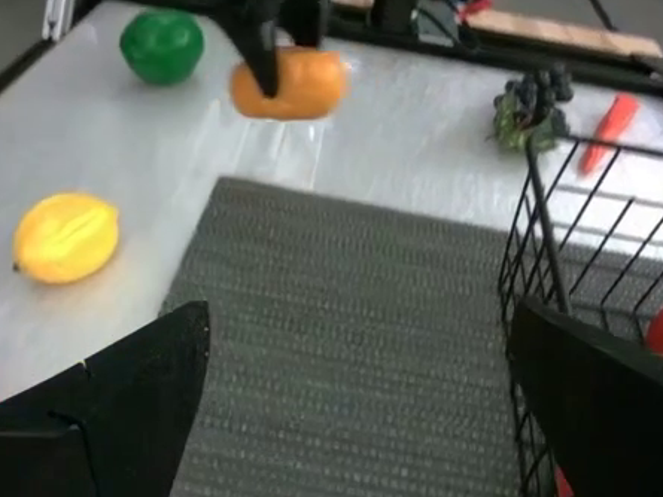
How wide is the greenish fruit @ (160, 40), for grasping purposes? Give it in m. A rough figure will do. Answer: 0.08 m
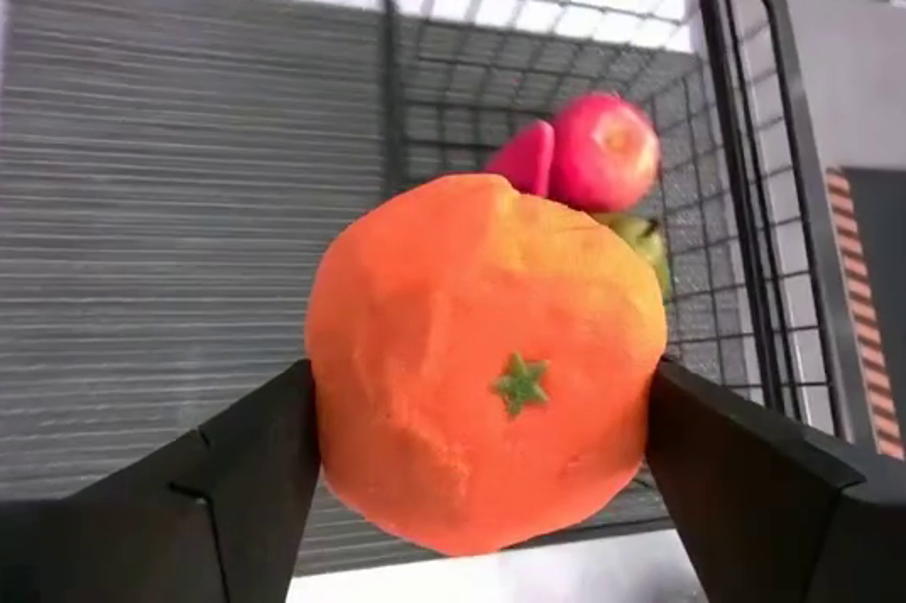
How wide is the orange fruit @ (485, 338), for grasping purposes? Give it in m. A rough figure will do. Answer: 0.06 m
